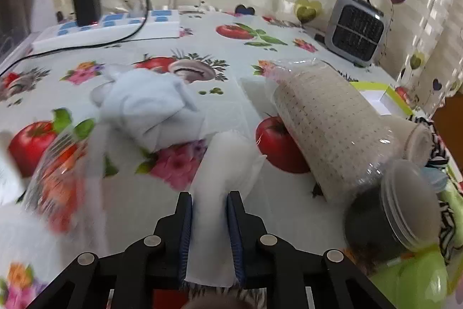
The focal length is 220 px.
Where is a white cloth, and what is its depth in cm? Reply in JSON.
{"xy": [153, 106], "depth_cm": 15.1}
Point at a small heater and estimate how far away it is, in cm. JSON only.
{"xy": [356, 32], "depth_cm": 31.3}
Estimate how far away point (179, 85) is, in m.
0.162
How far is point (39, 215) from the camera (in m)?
0.117
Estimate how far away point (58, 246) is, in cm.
11.3
